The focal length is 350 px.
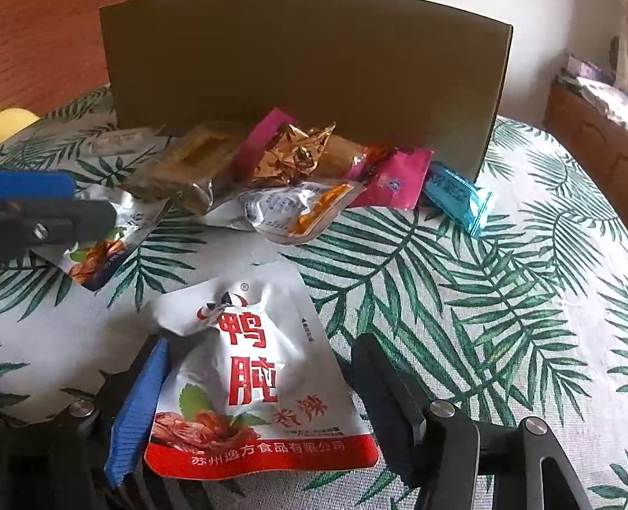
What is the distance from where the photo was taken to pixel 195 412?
0.310ft

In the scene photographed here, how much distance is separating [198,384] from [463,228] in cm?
17.0

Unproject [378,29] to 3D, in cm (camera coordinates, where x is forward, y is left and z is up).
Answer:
(17.6, -4.5, 13.6)

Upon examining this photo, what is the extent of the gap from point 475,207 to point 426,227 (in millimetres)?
37

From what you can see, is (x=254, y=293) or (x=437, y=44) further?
(x=437, y=44)

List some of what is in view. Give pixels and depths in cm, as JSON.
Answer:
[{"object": "cardboard box", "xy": [303, 65], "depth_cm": 20.1}]

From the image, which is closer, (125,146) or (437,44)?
(437,44)

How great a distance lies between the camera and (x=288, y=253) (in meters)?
0.166

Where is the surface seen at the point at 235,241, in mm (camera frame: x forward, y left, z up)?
(169, 39, 7)

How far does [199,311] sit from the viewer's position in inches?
4.72

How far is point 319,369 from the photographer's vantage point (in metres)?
0.116

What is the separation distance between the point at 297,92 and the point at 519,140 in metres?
0.290

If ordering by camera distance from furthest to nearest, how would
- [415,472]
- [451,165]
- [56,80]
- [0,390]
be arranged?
[56,80], [451,165], [0,390], [415,472]

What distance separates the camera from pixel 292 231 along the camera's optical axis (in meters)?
0.147

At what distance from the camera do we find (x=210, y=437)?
0.295 feet

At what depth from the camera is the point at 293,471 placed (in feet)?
0.285

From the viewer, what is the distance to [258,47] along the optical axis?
197 millimetres

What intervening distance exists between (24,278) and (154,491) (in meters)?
0.130
